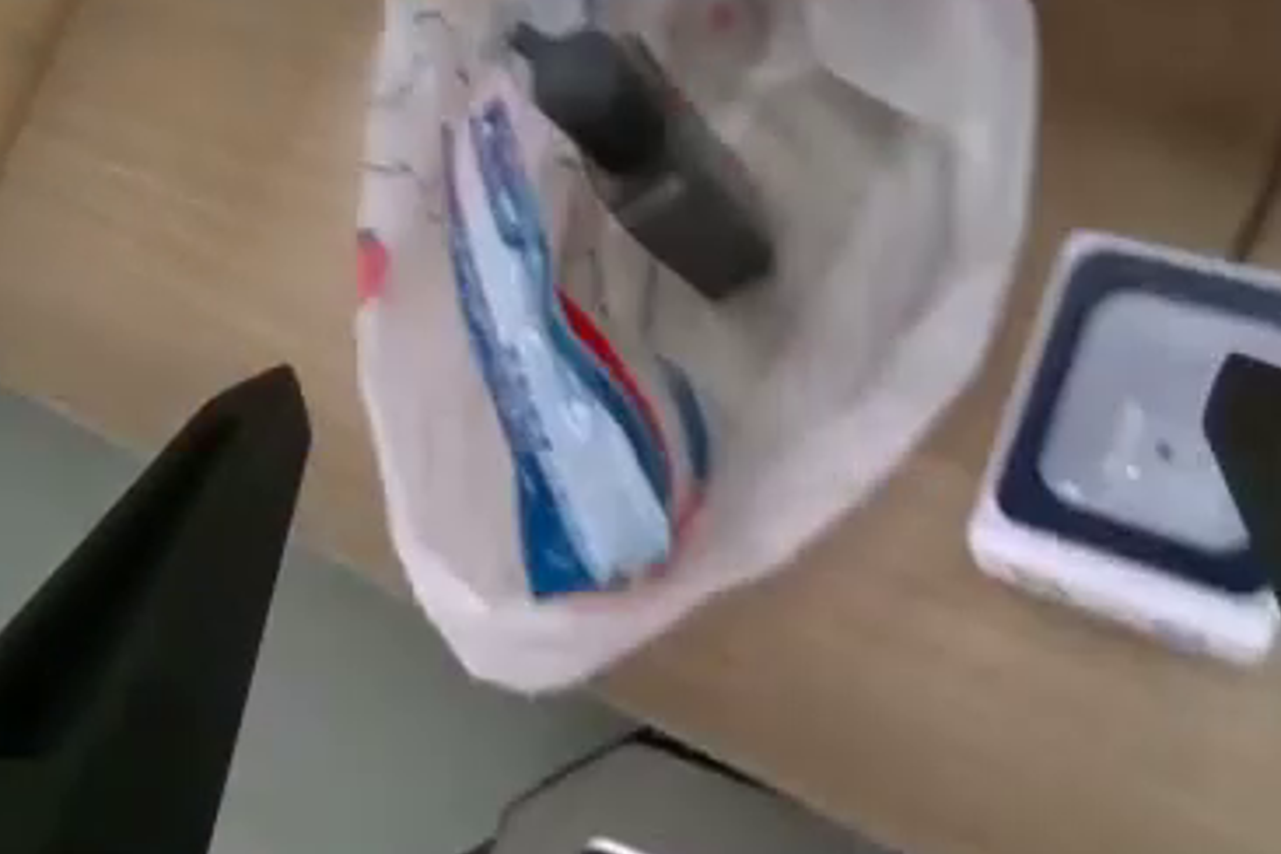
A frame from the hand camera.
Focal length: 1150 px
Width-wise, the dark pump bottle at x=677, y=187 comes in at 42 millimeters.
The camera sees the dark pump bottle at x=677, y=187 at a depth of 395 millimeters.
